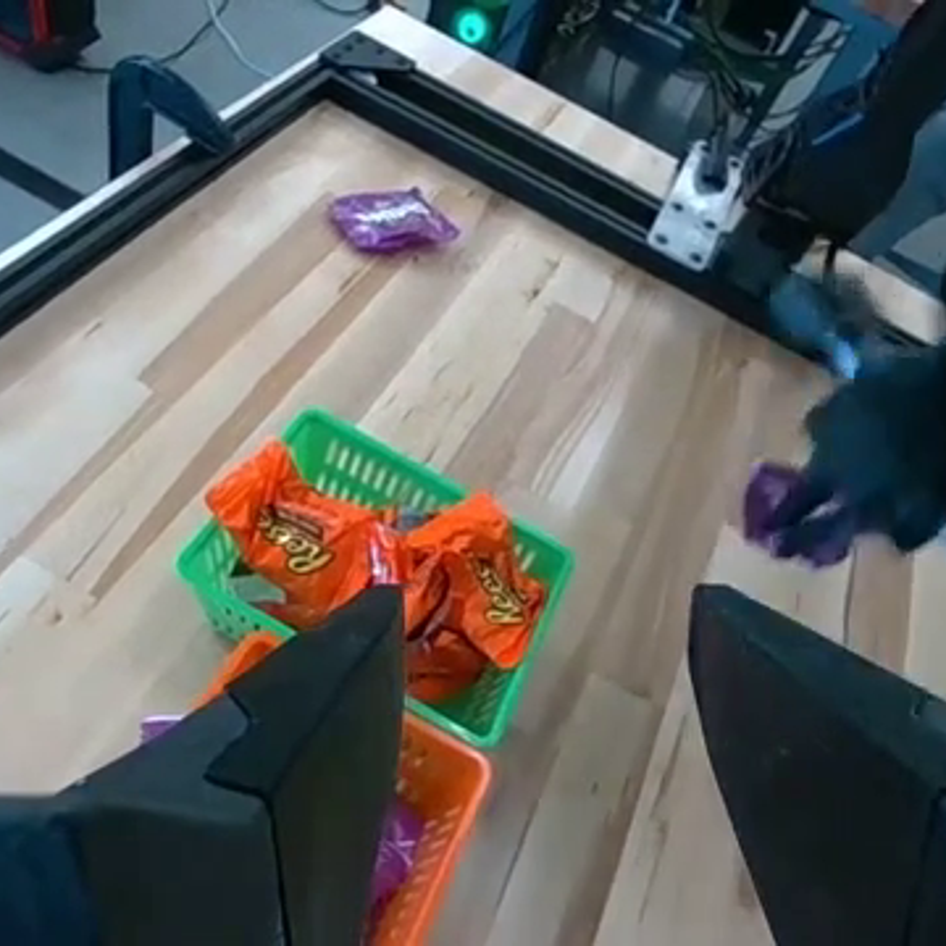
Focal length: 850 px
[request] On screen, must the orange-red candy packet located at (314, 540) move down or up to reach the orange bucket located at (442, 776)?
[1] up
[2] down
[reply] [2]
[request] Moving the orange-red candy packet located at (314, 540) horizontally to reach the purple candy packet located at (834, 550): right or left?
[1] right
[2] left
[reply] [1]
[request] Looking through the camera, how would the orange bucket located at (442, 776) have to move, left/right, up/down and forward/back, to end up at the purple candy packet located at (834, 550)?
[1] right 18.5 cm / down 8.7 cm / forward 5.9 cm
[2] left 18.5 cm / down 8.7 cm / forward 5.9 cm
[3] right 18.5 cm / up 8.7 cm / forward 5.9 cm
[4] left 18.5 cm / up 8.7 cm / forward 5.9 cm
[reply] [3]
